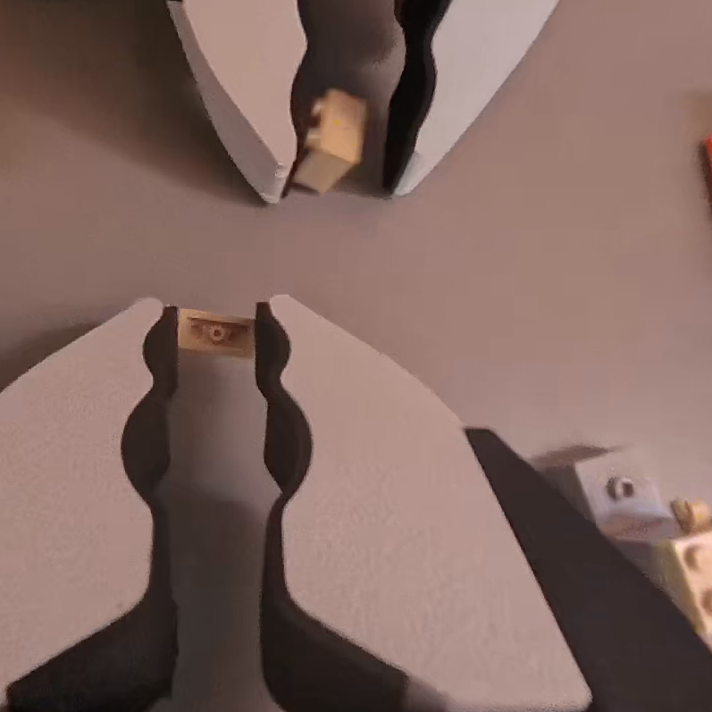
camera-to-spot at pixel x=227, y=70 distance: 14 centimetres
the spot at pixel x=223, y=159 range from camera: 18 centimetres
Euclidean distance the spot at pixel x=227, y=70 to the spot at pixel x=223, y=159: 4 centimetres
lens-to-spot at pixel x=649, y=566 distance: 15 centimetres
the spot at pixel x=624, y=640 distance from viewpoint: 7 centimetres
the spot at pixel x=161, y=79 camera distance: 18 centimetres
